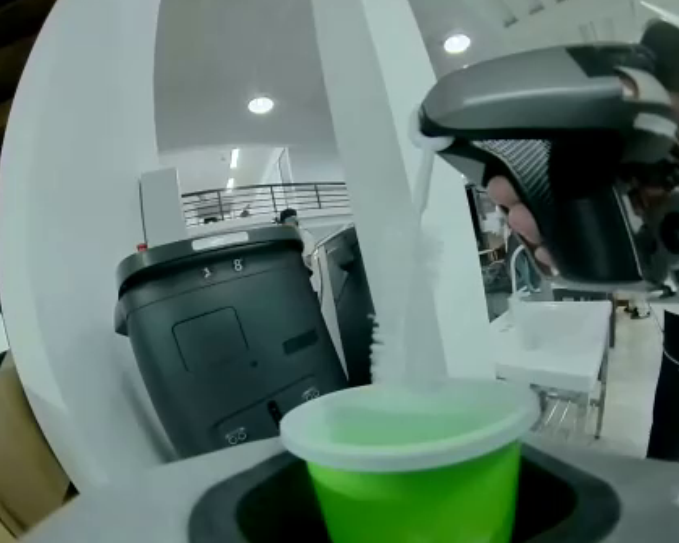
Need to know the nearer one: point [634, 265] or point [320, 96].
I'd say point [634, 265].

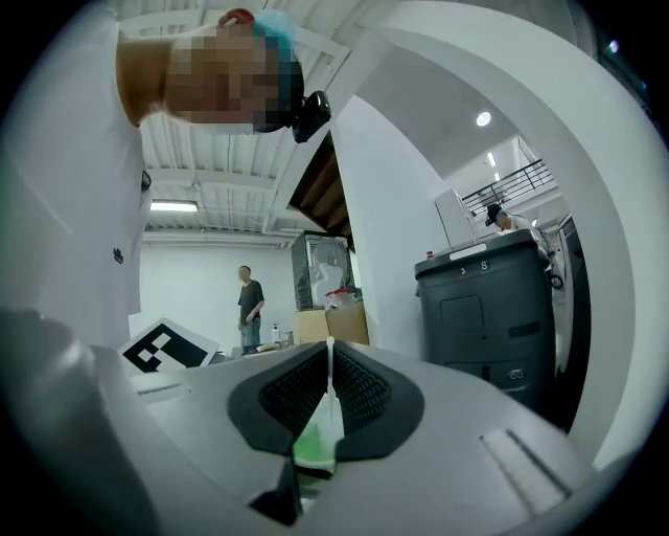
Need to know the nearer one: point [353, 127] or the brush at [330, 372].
I'd say the brush at [330, 372].

